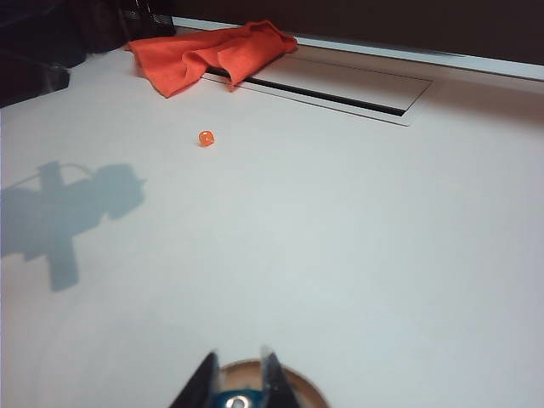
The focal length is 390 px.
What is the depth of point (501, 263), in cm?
26.1
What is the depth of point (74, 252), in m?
0.311
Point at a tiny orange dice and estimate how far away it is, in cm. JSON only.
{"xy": [206, 139], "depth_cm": 40.5}
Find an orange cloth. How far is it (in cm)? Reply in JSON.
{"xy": [172, 63], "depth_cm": 56.6}
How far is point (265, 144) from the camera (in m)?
0.399
